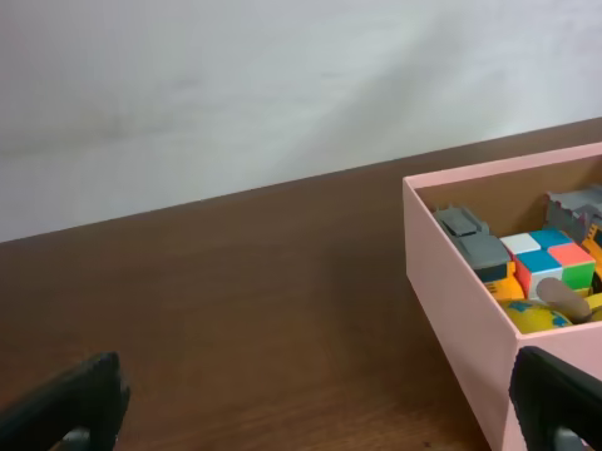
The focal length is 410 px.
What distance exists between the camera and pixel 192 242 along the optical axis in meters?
0.519

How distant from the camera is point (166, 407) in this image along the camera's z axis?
12.15 inches

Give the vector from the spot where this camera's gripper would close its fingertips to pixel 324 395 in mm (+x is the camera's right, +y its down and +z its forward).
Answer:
(13, 89, 197)

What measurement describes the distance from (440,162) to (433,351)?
37.0 centimetres

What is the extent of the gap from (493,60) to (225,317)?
1.728ft

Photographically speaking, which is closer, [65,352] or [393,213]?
[65,352]

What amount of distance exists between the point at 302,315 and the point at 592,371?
229 mm

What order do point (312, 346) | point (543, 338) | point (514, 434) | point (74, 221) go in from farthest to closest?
1. point (74, 221)
2. point (312, 346)
3. point (514, 434)
4. point (543, 338)

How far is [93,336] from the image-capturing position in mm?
395

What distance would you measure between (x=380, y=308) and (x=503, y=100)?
447 mm

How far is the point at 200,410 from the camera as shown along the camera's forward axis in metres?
0.301

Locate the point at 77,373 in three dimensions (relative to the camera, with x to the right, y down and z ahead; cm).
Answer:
(-4.4, 2.9, 8.1)

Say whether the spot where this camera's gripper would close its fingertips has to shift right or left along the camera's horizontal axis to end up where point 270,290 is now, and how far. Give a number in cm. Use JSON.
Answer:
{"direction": "left", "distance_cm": 3.4}

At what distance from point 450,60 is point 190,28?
363mm

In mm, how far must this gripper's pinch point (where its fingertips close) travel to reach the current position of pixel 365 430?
200

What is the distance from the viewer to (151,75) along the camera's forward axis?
1.784 feet

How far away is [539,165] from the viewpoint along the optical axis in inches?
13.25

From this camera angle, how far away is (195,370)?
335 millimetres

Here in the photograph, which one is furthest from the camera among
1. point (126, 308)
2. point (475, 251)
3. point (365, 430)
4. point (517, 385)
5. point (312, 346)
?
point (126, 308)

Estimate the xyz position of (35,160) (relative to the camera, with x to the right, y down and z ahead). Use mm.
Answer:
(-364, -89, 575)

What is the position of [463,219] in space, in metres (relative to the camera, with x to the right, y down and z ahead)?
(0.133, -0.005, 0.326)

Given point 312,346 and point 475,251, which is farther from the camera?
point 312,346

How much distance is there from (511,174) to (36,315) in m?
0.491

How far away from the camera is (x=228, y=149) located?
60.0 cm

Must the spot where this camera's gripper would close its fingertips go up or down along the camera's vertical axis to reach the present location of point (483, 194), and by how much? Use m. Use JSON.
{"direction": "up", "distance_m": 0.061}

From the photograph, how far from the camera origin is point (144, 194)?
0.616 m

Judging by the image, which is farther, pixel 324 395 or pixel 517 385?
pixel 324 395
